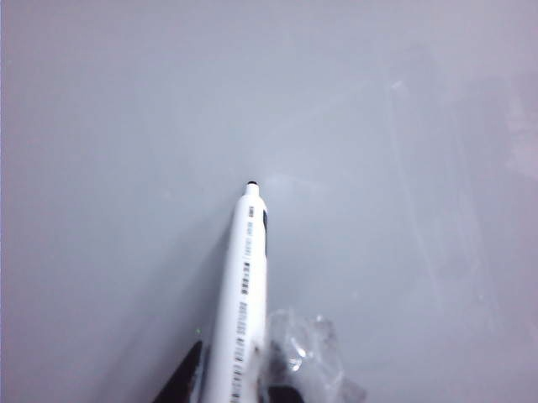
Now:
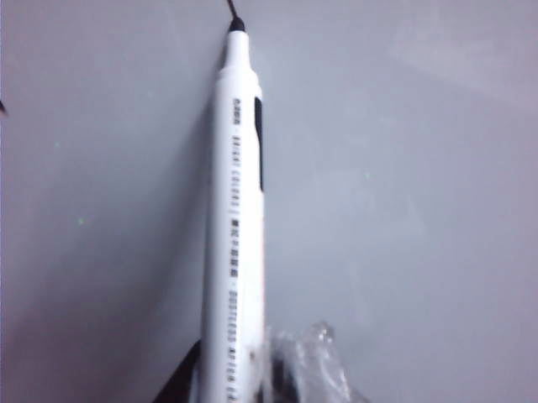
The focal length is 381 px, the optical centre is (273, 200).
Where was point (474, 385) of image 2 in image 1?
out of view
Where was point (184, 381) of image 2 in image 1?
on the gripper
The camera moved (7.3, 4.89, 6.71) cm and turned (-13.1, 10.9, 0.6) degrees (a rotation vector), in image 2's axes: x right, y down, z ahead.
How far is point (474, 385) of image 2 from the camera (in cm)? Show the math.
Same point in image 1: out of view, so can't triangulate
Depth by eye ~ 19.8 cm
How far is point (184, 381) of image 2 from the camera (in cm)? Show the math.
Same point in image 1: it moves with the camera, so can't triangulate
Depth by eye ~ 8.3 cm
